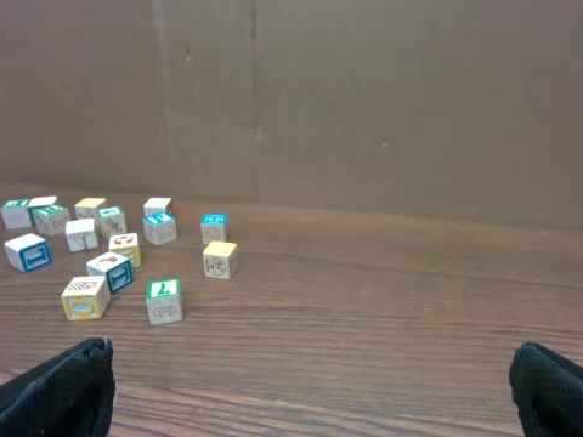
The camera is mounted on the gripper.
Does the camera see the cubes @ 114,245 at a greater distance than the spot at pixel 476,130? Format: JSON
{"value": false}
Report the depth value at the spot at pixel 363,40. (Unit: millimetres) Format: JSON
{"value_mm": 523}
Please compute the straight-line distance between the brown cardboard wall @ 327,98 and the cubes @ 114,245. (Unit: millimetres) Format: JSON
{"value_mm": 340}
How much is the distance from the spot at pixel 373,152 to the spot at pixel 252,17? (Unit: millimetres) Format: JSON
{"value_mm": 253}
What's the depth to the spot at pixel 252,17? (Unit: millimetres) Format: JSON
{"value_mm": 538}
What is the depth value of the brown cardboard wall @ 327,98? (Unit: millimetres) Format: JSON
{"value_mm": 566}
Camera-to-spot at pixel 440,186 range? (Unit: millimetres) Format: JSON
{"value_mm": 590}
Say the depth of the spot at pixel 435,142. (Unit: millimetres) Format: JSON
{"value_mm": 563}
